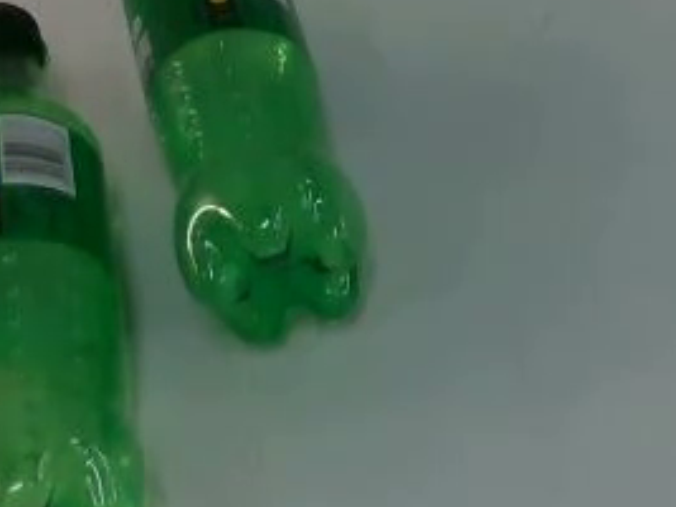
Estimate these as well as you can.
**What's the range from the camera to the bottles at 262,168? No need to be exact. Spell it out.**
Four hundred ninety-eight millimetres.

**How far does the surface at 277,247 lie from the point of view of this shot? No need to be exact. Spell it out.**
Four hundred eighty-seven millimetres.

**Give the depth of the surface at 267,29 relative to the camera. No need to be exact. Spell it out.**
Five hundred thirty-five millimetres.

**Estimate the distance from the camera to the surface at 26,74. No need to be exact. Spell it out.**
Five hundred sixty-five millimetres.

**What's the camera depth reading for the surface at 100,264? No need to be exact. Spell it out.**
Four hundred ninety-six millimetres.

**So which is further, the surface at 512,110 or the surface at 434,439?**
The surface at 512,110.

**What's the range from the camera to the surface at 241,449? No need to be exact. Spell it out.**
Four hundred ninety-one millimetres.

